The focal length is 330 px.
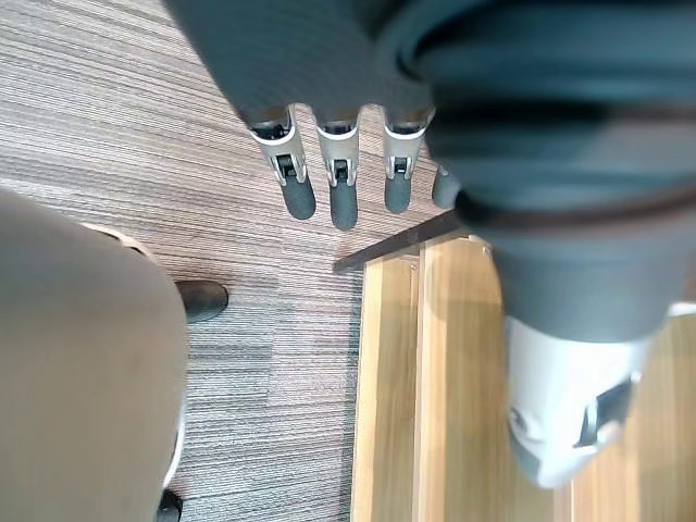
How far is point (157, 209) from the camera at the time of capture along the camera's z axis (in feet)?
1.64

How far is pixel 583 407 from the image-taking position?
0.07 meters

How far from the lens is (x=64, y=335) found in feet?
0.36

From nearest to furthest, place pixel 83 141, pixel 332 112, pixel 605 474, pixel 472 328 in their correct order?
pixel 332 112 < pixel 605 474 < pixel 472 328 < pixel 83 141

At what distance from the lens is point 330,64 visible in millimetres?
65

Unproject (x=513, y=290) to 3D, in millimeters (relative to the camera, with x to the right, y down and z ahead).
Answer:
(33, 4, 68)

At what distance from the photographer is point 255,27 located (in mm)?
59

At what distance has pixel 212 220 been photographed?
53.2 cm

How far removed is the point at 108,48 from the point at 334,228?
441mm

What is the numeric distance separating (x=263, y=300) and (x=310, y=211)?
0.41 m

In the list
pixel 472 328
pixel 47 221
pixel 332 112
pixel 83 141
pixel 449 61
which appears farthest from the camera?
pixel 83 141

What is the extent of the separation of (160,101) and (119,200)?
0.17 m

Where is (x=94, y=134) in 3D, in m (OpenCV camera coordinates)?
(-0.382, -0.199, 0.477)

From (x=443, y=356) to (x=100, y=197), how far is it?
51.6cm

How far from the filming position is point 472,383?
34.6 cm

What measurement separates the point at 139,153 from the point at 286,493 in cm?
58.7

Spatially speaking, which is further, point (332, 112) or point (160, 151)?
point (160, 151)

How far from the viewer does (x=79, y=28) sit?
18.94 inches

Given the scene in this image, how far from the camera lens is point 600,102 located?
0.04m

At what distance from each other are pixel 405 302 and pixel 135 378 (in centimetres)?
42.3

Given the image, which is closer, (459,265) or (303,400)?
(459,265)

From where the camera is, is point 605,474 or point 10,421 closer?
point 10,421

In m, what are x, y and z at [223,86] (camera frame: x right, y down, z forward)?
(-0.031, -0.043, 0.076)
